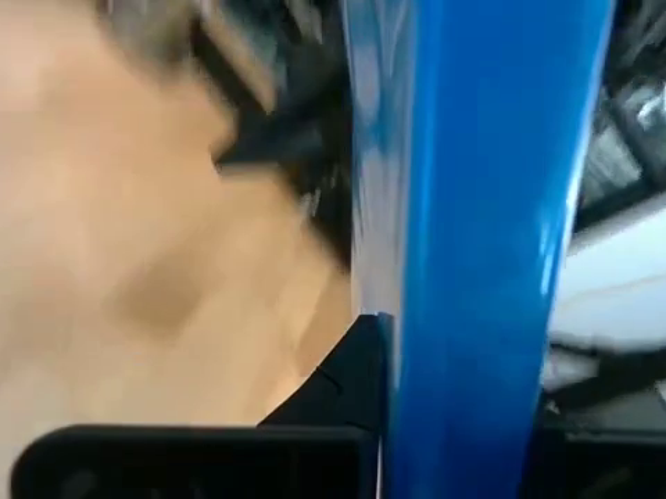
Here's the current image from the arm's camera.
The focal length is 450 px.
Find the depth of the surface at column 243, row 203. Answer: The camera is 0.448 m from the surface at column 243, row 203.
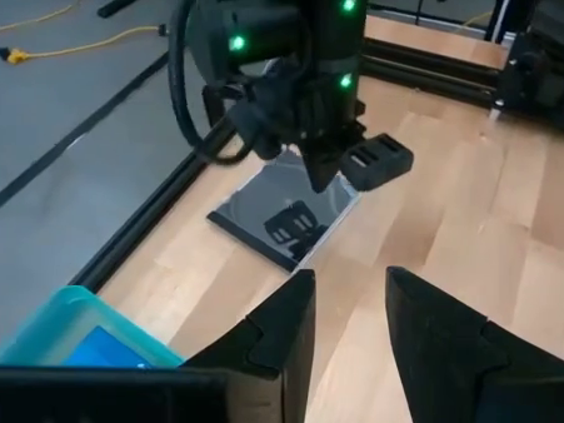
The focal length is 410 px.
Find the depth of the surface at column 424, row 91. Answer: The camera is 0.600 m from the surface at column 424, row 91.
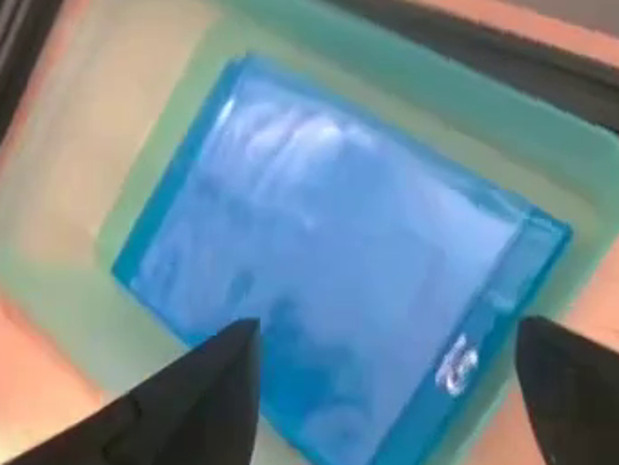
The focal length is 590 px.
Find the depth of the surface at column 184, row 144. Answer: The camera is 0.313 m from the surface at column 184, row 144.
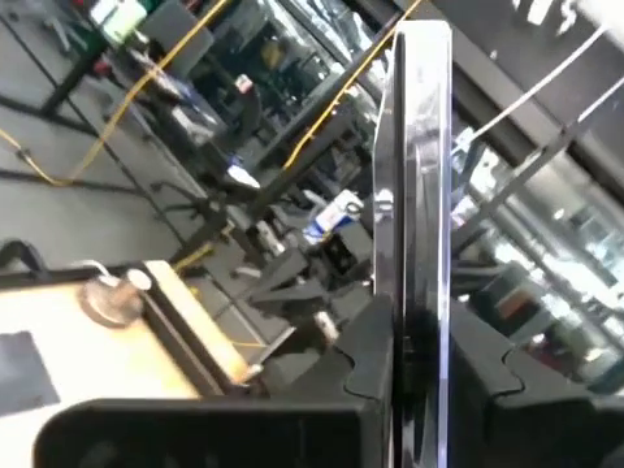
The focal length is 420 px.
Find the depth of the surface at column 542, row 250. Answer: The camera is 3.258 m from the surface at column 542, row 250.
